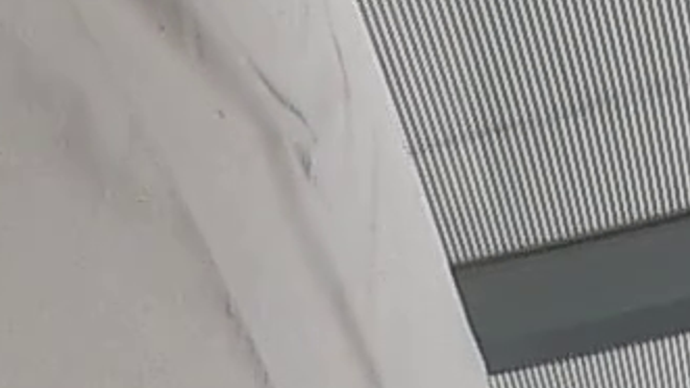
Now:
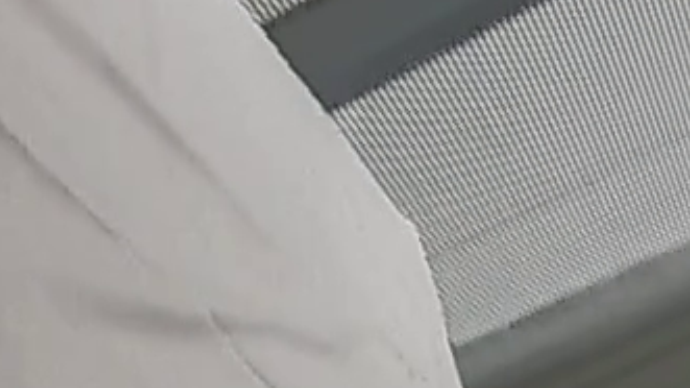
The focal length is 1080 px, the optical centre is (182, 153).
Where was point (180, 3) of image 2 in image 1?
[396, 238]
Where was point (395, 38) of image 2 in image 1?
[541, 329]
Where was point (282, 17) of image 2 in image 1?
[460, 268]
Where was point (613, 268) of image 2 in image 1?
out of view
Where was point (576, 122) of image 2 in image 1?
out of view
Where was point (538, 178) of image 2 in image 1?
out of view
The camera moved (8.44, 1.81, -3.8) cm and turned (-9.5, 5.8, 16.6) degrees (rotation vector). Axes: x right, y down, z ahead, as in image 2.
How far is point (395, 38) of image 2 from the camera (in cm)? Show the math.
Match in image 1: (541, 329)
Lens distortion: too large to triangulate
Depth by eye ≈ 146.7 cm
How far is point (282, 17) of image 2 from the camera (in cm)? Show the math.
Match in image 1: (460, 268)
Lens distortion: small
With the camera's turn undone = (460, 268) rotated by (9.5, -5.8, -16.6) degrees = (343, 23)
Shift in x = 343 − 282 = 61 px
Pixels from centre = 343 − 182 = 161 px
Depth = (focal length × move right − pixels from centre × move ahead) ÷ shift = (1080 × 8.44 − 161 × (-3.8)) ÷ 61 = (9115.2 − (-611.8)) ÷ 61 = 9727 ÷ 61 = 159.5 cm
